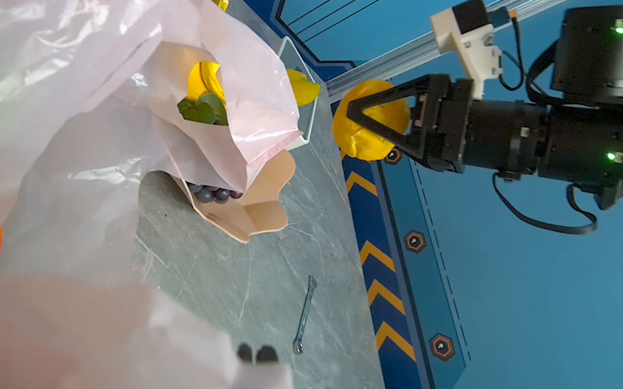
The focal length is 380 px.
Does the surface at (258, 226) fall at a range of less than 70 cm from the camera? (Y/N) Y
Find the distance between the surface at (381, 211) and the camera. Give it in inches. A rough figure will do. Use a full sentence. Measured from the camera, the surface at (381, 211) is 37 in away.
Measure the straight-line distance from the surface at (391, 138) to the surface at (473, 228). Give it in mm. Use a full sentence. The actual distance between the surface at (391, 138) and the surface at (473, 228) is close to 562 mm.
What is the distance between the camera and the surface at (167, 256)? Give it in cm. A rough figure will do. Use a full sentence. The range from the camera to the surface at (167, 256) is 38 cm.
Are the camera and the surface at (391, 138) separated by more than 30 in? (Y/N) N
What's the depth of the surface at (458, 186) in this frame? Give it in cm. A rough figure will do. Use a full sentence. The z-distance from the camera to the surface at (458, 186) is 87 cm.
